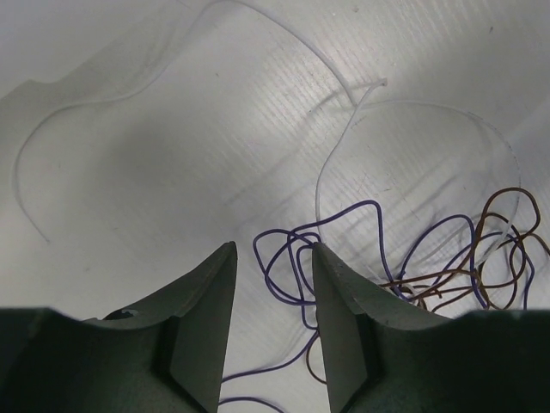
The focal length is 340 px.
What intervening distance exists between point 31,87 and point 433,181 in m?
0.219

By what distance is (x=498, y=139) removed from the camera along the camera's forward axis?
195 millimetres

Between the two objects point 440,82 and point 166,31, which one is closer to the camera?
point 166,31

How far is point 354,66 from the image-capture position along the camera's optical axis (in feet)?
0.575

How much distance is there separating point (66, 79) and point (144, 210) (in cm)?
7.4

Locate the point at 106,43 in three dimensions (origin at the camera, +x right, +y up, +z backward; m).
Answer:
(-0.081, 0.080, -0.160)

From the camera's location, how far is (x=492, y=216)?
210mm

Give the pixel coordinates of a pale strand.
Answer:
(153, 83)

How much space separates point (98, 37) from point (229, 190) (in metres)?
0.096

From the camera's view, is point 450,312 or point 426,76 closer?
point 426,76

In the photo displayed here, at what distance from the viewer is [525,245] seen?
0.718 ft

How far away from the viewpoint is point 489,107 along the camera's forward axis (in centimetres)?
18.9

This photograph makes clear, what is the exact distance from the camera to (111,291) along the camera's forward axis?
7.71 inches

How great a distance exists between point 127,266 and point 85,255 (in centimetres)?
2.3

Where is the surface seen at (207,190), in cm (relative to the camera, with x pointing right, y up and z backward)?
(-3.8, 1.2, -18.5)

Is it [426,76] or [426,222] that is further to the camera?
[426,222]

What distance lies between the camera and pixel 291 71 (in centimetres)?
17.3

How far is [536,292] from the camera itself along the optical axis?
0.759 ft
